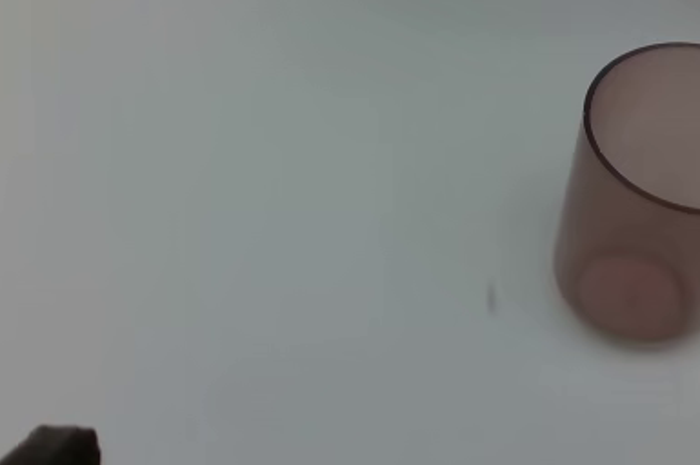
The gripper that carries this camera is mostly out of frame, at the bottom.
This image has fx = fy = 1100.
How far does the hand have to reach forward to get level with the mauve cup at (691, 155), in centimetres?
24.8 cm.

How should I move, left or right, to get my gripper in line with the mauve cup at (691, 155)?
Right.

